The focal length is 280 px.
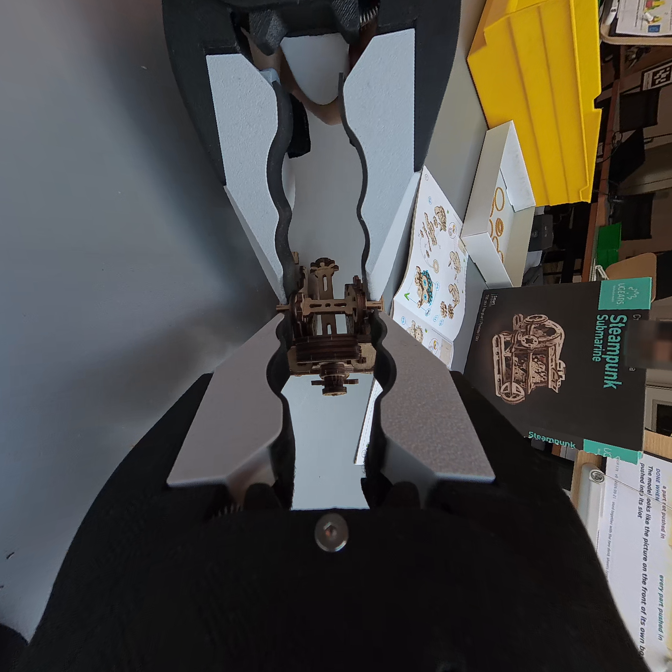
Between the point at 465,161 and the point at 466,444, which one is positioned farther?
the point at 465,161

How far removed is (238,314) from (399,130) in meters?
0.120

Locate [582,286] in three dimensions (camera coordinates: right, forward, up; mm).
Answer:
(299, 342, 60)

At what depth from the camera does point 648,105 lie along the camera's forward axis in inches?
122.91

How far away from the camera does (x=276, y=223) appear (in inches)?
4.84

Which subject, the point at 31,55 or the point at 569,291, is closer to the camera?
the point at 31,55

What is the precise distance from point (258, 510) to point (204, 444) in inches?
0.91

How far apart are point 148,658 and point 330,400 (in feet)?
0.603

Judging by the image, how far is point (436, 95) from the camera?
9.7 cm

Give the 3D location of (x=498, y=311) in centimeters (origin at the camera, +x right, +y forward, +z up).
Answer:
(23.0, 39.8, 3.5)

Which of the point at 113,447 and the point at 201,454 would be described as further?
the point at 113,447

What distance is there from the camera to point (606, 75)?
282.5 centimetres

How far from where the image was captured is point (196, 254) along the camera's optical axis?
5.85 inches

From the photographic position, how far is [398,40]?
0.301 feet

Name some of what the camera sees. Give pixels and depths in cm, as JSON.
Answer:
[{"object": "model", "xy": [329, 341], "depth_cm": 13.2}, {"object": "open booklet", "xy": [433, 265], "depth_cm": 30.3}, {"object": "dark kit box", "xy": [567, 363], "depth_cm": 31.8}, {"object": "yellow bin", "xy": [538, 90], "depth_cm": 34.6}]

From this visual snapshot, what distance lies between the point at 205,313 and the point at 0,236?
76mm

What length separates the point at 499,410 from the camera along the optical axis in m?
0.343

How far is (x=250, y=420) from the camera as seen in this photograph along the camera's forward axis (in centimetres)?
7.6
